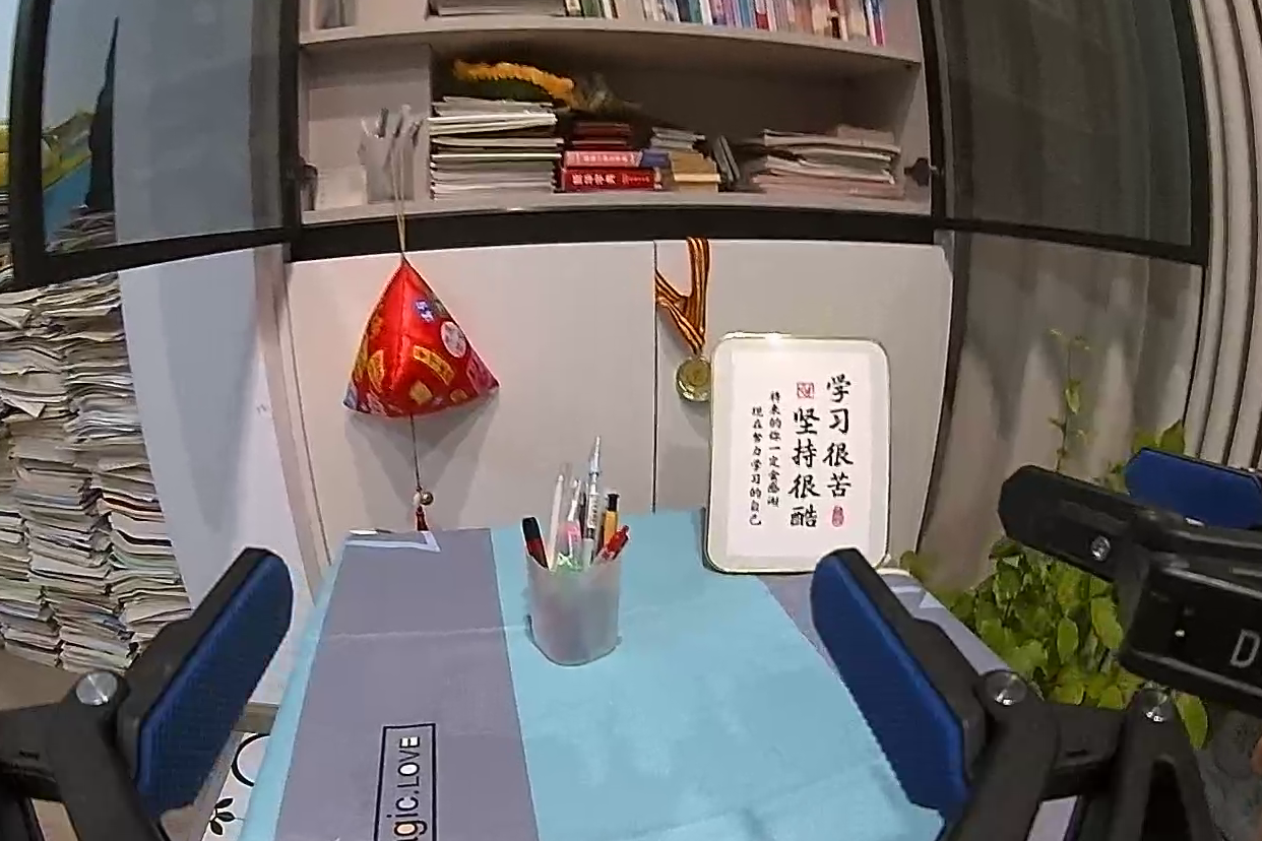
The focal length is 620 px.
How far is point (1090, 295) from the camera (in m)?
0.641
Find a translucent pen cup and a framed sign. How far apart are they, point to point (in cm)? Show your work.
Translucent pen cup: at (569, 603), depth ~ 45.1 cm
Framed sign: at (801, 411), depth ~ 59.7 cm
Difference across the image ~ 27.3 cm
Depth difference = 59.7 - 45.1 = 14.6 cm
Total distance = sqrt(difference across the image**2 + depth difference**2) = sqrt(27.3**2 + 14.6**2) = 31.0 cm
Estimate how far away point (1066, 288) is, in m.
0.693
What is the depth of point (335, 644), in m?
0.483
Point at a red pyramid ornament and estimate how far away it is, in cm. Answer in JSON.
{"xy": [417, 366], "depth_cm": 71.0}
